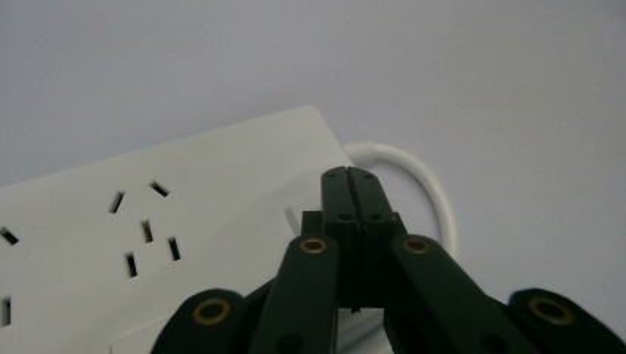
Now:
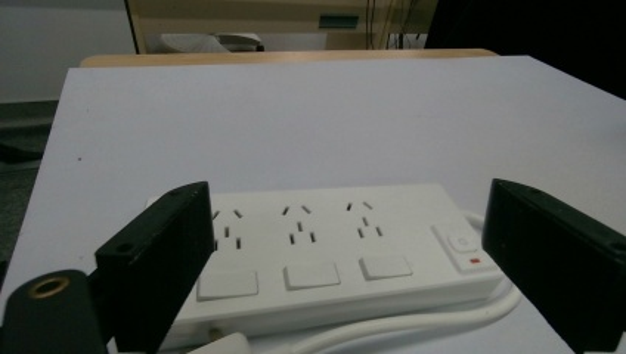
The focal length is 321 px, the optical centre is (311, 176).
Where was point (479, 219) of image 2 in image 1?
[387, 152]
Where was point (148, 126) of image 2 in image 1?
out of view
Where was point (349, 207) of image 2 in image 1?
[117, 202]
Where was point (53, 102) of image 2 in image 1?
out of view
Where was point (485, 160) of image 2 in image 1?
[404, 36]
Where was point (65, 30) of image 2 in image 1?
out of view
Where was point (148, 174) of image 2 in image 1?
out of view
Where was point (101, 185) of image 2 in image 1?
out of view
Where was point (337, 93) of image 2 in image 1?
out of view
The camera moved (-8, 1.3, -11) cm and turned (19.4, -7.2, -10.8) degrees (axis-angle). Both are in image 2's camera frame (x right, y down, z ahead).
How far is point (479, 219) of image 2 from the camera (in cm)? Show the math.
Same point in image 1: (387, 152)
Lens distortion: small
Without the rotation = (387, 152) rotated by (-19.4, 7.2, 10.8) degrees = (428, 284)
Parallax in y = 284 - 219 = 65 px
Pixels from centre = 284 - 176 = 108 px
Depth = (focal length * move down - pixels from centre * move ahead) / parallax = (321 * 1.3 - 108 * (-11)) / 65 = (417.3 - (-1188)) / 65 = 1605.3 / 65 = 24.7 cm
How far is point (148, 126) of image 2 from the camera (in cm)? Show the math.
Same point in image 1: out of view, so can't triangulate
Estimated depth: about 29.7 cm
